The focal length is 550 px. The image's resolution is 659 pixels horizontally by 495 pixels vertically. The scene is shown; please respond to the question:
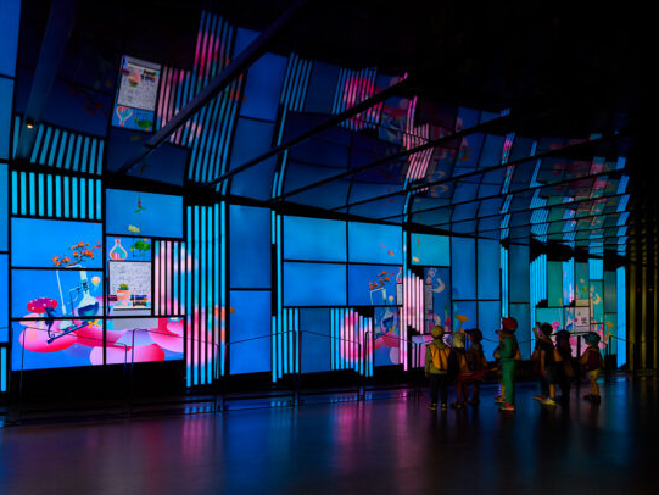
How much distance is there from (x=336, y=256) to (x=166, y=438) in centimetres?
696

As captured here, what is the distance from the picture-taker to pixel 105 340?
9.43 meters

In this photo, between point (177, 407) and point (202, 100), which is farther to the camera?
point (177, 407)

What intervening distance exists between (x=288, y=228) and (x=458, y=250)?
5.65 meters

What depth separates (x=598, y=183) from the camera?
30.8 ft

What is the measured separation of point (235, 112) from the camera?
9831mm

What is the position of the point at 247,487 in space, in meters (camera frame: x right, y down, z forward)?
(-0.69, 2.03, 4.64)

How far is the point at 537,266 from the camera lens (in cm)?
1790

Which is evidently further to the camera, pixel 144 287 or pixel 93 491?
pixel 144 287

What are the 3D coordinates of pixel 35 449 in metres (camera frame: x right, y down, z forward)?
(-3.18, 2.18, 5.82)

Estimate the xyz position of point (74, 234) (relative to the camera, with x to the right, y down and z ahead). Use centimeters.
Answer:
(-440, -22, 931)

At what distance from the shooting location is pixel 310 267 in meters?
12.3

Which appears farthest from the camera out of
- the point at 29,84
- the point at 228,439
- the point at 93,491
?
the point at 29,84

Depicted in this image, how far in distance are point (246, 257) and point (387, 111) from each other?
16.3ft

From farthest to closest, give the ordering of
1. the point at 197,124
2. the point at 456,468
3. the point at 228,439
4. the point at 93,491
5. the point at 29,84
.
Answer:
the point at 197,124 > the point at 29,84 > the point at 228,439 > the point at 456,468 > the point at 93,491

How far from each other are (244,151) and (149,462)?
654 cm

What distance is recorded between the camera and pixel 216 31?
7867 millimetres

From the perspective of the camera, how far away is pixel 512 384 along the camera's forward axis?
29.5ft

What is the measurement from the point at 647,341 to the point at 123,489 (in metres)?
18.2

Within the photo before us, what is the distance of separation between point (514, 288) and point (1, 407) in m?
13.8

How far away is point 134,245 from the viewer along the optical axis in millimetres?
9933

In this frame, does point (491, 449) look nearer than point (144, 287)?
Yes

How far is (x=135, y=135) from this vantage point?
9.36 m
